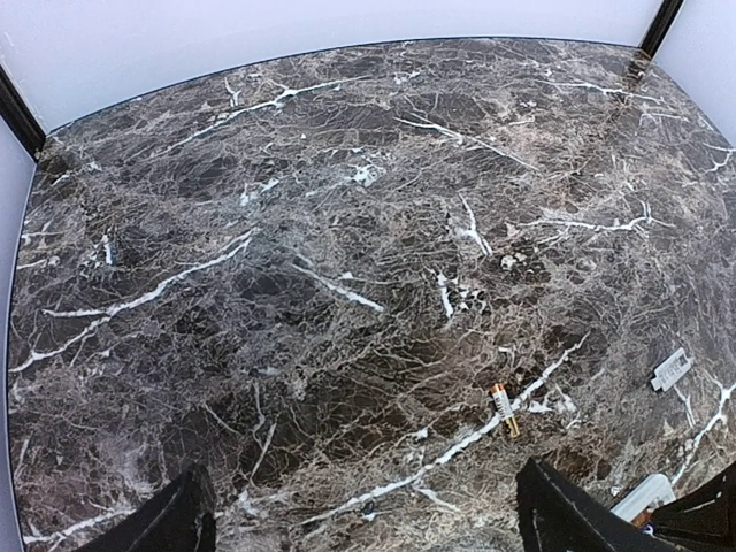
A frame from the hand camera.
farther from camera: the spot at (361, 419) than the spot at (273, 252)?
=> Nope
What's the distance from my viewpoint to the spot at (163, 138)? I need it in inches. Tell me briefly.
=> Around 15.9 inches.
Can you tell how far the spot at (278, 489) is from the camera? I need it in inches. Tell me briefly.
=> Close to 9.8 inches.
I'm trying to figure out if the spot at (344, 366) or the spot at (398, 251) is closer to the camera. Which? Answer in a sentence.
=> The spot at (344, 366) is closer.
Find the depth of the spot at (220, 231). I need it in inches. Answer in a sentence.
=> The depth is 13.6 inches.
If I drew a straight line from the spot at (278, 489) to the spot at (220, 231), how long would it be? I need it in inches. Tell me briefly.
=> Best guess: 8.9 inches.
